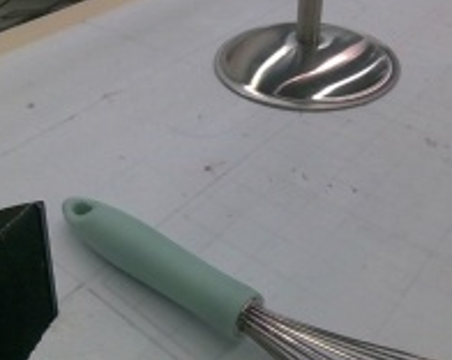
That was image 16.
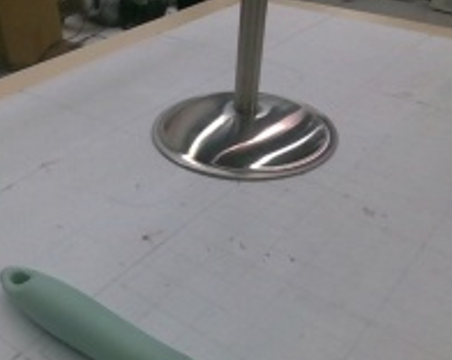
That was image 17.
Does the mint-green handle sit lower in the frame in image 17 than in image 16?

yes

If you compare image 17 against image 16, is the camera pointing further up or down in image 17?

up

